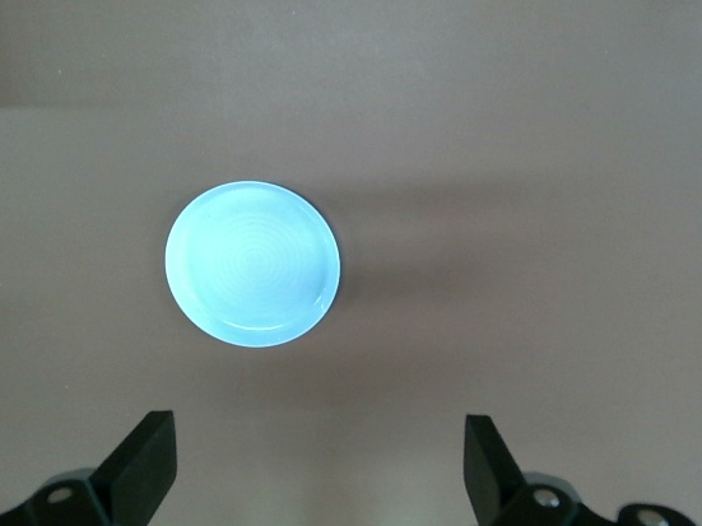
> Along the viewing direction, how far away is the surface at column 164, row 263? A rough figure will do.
55 centimeters
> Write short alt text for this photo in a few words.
Pale blue round plate on a plain grey surface
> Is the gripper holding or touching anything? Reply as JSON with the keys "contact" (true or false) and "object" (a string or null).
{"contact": false, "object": null}
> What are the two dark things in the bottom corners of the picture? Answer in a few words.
The gripper's black fingers
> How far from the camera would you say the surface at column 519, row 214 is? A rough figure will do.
53 centimeters
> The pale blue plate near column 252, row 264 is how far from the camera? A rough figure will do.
54 centimeters
